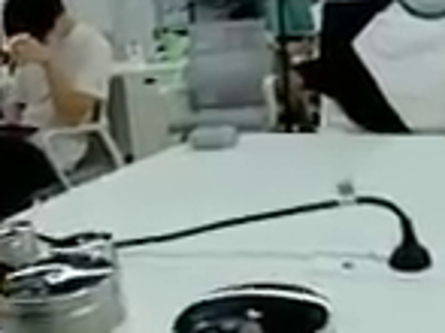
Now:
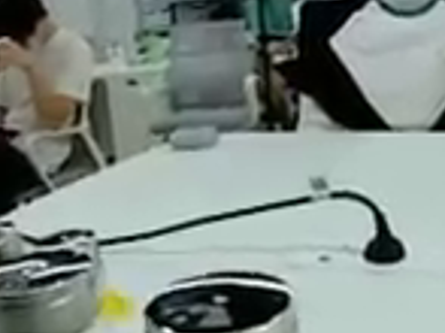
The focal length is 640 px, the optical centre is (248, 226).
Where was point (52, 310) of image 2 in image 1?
[74, 319]
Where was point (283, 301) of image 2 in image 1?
[320, 317]
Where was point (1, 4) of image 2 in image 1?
[20, 0]
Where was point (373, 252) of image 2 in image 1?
[399, 260]
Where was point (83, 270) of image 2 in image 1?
[104, 277]
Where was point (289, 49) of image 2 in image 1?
[308, 50]
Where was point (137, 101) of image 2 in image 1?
[156, 99]
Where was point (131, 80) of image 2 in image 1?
[149, 78]
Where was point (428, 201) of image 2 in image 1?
out of view
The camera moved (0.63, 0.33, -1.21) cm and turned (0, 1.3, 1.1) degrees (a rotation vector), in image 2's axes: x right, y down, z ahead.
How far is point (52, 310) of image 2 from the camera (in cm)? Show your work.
In image 1: (74, 319)
Lens distortion: too large to triangulate
Estimated depth ≈ 25.1 cm
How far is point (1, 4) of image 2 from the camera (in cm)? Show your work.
In image 1: (20, 0)
Lens distortion: too large to triangulate
Estimated depth ≈ 201.3 cm
